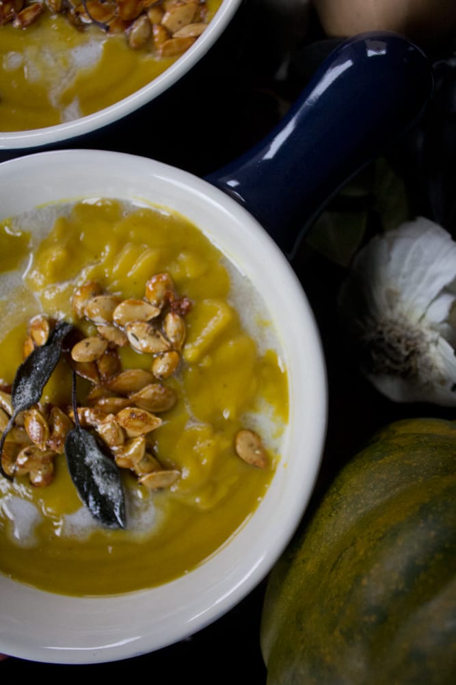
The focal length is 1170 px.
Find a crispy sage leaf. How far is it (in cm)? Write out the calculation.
Position in the image: (95, 475)
Edge pixels: (73, 373), (115, 527)
Size in the image = sqrt((115 - 73)**2 + (527 - 373)**2) = 160 px
True size ~ 4.1 cm
Distance = focal length * true size / size in the image = 1170 * 4.1 / 160 = 30.0 cm
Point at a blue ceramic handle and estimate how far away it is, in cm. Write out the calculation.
Position in the image: (329, 132)
Edge pixels: (251, 212), (416, 46)
Size in the image = sqrt((416 - 251)**2 + (212 - 46)**2) = 234 px
True size ~ 6.1 cm
Distance = focal length * true size / size in the image = 1170 * 6.1 / 234 = 30.5 cm
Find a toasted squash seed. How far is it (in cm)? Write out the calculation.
Position in the image: (134, 311)
Edge pixels: (112, 314), (158, 308)
Size in the image = sqrt((158 - 112)**2 + (314 - 308)**2) = 46 px
True size ~ 1.2 cm
Distance = focal length * true size / size in the image = 1170 * 1.2 / 46 = 30.5 cm
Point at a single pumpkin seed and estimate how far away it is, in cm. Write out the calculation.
Position in the image: (58, 430)
Edge pixels: (57, 454), (58, 407)
Size in the image = sqrt((58 - 57)**2 + (454 - 407)**2) = 47 px
True size ~ 1.2 cm
Distance = focal length * true size / size in the image = 1170 * 1.2 / 47 = 29.9 cm
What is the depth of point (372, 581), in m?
0.29
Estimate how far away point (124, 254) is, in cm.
29.9
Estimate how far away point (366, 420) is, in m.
0.36
